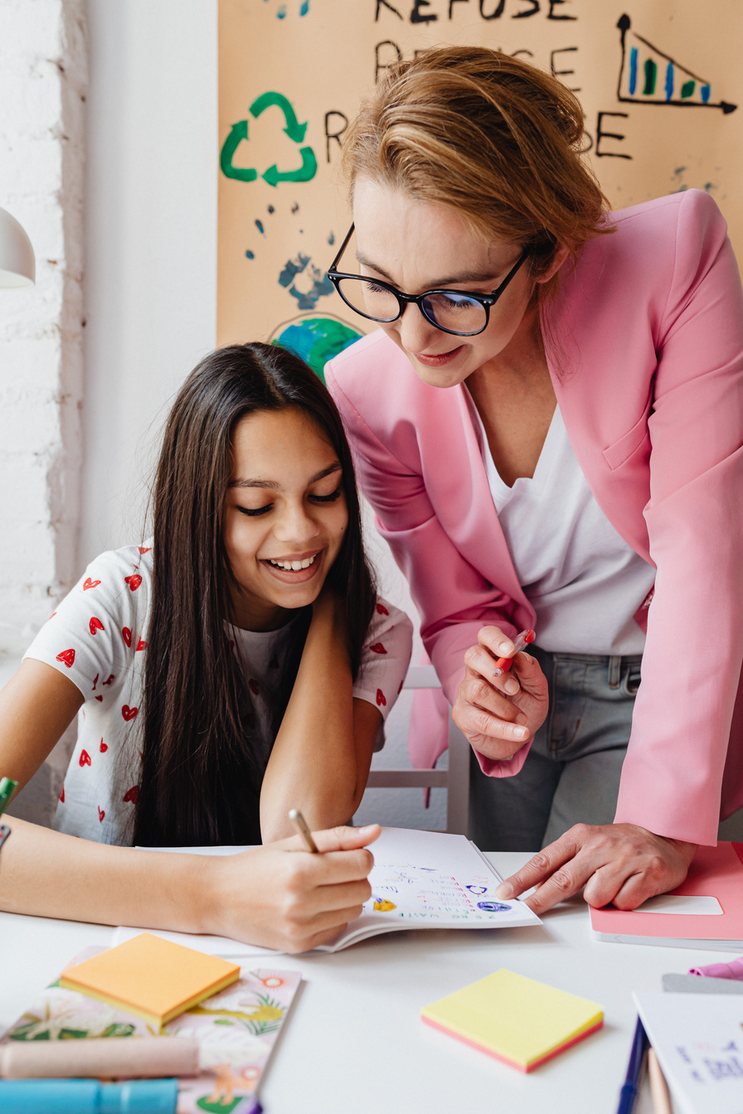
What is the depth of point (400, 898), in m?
0.77
